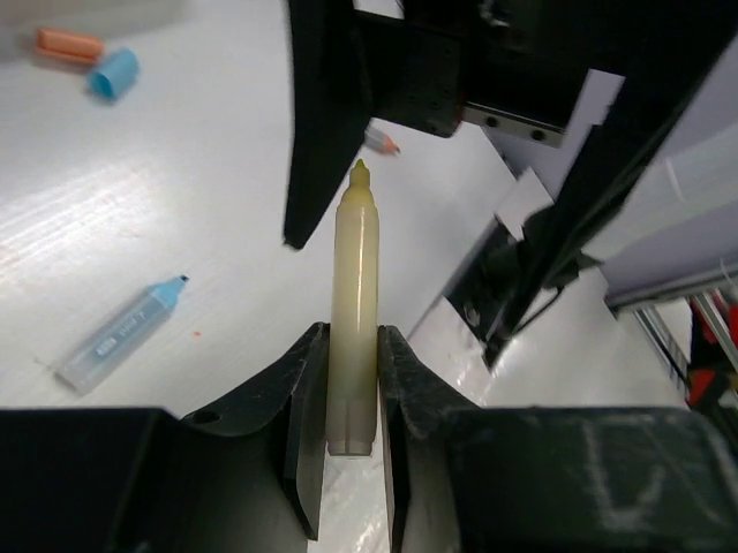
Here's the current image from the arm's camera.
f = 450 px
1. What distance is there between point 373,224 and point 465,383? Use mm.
Around 401 mm.
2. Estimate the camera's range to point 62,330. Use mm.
It's 283 mm away.
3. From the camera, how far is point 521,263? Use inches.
21.3 in, roughly.
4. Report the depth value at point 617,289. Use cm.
81.6 cm, roughly.
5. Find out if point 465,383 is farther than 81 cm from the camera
no
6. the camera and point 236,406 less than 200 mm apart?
yes
